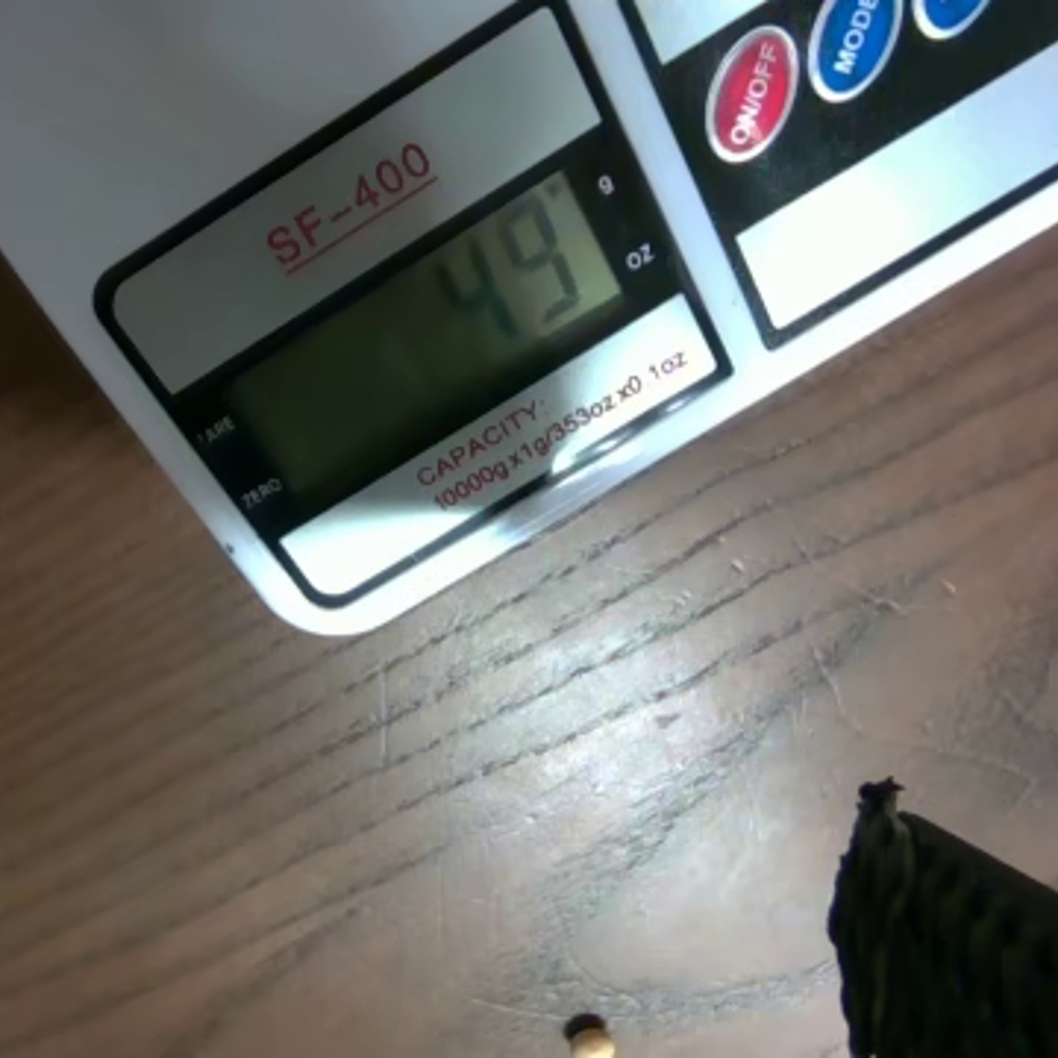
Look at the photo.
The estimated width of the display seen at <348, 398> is 19 millimetres.
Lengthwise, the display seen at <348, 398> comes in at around 52 millimetres.
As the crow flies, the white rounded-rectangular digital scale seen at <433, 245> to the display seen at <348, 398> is 23 millimetres.
